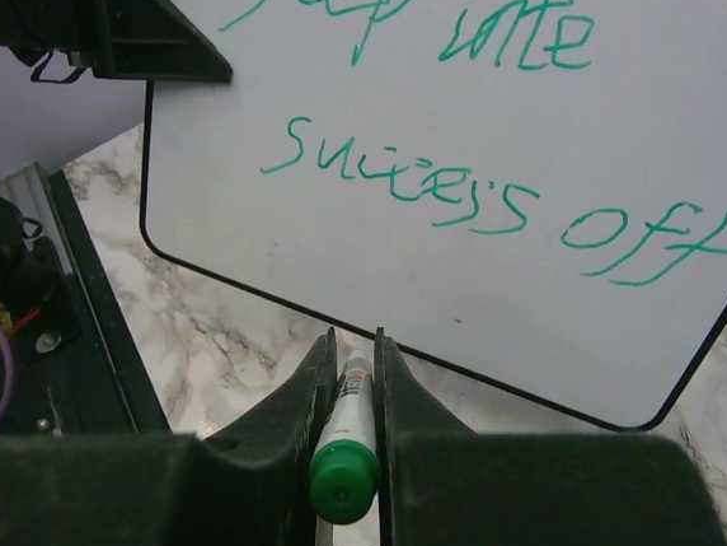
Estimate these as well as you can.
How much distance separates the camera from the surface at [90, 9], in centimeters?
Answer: Somewhere near 32.7 cm.
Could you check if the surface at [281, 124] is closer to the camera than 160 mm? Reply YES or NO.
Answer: NO
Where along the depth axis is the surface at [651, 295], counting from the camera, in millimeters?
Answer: 308 mm or so.
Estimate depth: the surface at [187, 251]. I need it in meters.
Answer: Its depth is about 0.412 m.
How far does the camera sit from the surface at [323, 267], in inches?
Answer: The surface at [323, 267] sits about 14.8 in away.
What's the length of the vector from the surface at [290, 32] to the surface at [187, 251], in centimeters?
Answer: Estimated: 19.0 cm.
